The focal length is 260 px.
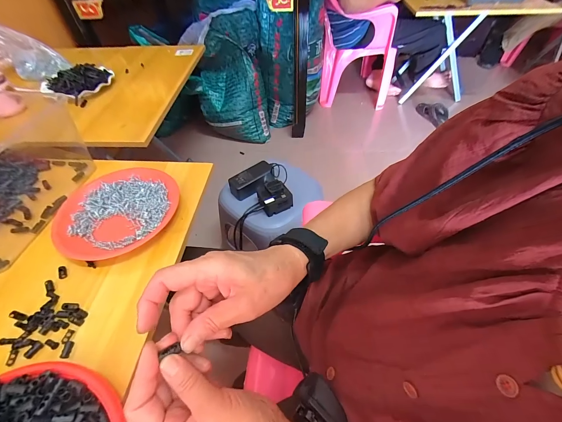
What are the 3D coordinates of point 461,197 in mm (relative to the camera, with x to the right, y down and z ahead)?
(168, -13, 244)

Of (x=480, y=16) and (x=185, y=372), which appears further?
(x=480, y=16)

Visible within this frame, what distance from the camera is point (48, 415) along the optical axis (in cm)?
25.9

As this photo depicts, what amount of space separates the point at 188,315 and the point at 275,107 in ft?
4.603

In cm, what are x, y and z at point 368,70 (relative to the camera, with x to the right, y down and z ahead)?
(58.5, -94.3, 176.5)

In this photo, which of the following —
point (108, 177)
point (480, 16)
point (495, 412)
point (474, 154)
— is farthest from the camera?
point (480, 16)

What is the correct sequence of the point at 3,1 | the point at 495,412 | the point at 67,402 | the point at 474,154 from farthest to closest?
the point at 3,1 > the point at 67,402 > the point at 474,154 > the point at 495,412

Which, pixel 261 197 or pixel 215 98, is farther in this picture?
pixel 215 98

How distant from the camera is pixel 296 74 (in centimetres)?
126.4

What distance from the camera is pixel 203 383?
20.3 centimetres

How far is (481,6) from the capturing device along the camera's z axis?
1152 mm

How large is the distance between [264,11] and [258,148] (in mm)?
604

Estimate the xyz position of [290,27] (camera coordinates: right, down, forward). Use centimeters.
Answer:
(4.3, -81.1, 116.1)

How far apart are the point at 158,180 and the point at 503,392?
0.517 m

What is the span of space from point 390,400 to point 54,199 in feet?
1.973

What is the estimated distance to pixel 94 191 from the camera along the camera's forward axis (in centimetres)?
47.1

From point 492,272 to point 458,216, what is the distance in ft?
0.163

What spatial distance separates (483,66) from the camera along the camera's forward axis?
78.20 inches

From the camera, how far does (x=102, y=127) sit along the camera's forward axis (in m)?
1.305

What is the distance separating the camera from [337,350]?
0.945 ft

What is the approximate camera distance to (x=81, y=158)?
0.554 m

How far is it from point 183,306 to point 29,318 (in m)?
0.275
